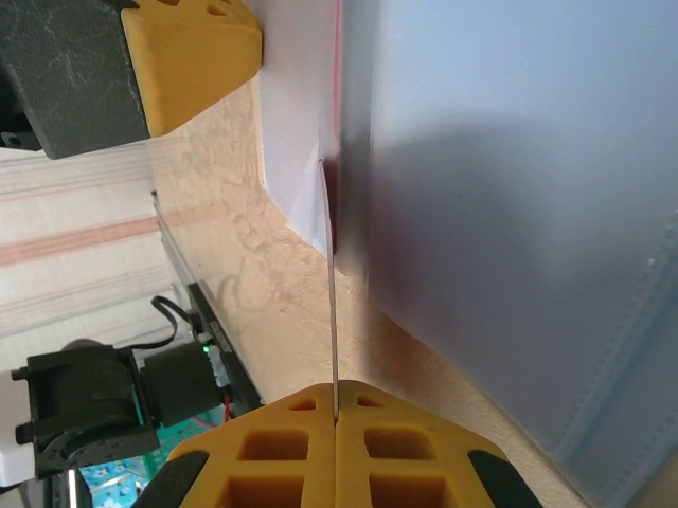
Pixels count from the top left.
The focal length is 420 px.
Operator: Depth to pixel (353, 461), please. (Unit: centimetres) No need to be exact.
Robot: 6
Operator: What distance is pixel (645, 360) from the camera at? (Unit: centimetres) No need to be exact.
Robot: 6
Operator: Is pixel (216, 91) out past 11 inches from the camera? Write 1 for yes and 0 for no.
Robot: 0
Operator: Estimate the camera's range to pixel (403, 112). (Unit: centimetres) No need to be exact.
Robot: 9
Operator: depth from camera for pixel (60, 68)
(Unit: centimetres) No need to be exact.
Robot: 10
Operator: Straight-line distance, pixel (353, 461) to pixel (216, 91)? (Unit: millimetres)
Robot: 107
